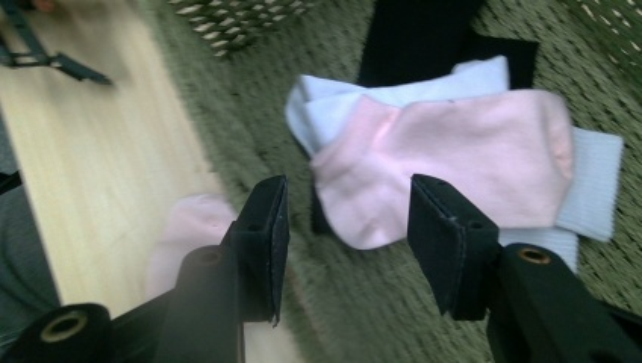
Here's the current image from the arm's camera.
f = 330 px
The loose pink sock near x=185, y=227 sits 26.1cm from the camera.
Looking through the camera, the black sock near x=423, y=35 is about 23.2cm away.
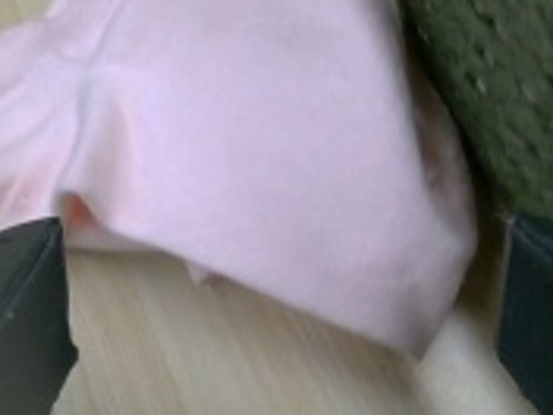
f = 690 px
The pink cloth near x=221, y=127 sits 16.1cm from the camera.
Looking through the camera, the spot at pixel x=70, y=39 is about 19.3cm away.
